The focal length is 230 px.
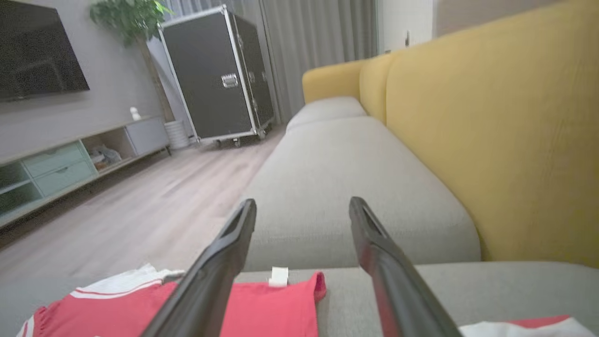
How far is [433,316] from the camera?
0.057 meters

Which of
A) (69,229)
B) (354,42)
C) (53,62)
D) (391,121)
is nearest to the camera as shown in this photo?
(391,121)

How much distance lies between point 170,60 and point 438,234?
2744mm

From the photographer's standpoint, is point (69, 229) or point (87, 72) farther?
point (87, 72)

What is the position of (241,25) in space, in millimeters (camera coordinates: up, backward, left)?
(1643, -2303, 589)

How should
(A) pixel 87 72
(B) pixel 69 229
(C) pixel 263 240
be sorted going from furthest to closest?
(A) pixel 87 72, (B) pixel 69 229, (C) pixel 263 240

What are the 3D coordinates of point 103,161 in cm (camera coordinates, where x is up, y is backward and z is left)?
(24.5, -214.1, 186.4)

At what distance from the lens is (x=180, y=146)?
306.2 cm

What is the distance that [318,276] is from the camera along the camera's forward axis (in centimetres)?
29.7

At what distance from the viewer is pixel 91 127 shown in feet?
7.227

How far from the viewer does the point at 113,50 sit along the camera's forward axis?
2.482 meters

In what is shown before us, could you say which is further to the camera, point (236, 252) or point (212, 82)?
point (212, 82)

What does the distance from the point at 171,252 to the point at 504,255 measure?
1.165 m

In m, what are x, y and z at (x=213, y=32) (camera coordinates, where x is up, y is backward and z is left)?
(1.432, -2.101, 0.802)

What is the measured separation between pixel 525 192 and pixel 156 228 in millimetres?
1486

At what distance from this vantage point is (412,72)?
32.95 inches

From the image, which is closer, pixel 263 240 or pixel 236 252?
pixel 236 252

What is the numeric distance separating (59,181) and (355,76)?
2667 mm

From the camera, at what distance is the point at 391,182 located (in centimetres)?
55.4

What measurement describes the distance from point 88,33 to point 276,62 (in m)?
2.063

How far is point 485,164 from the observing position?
0.433 metres

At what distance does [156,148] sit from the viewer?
256.0 cm

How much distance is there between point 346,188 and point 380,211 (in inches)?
4.40
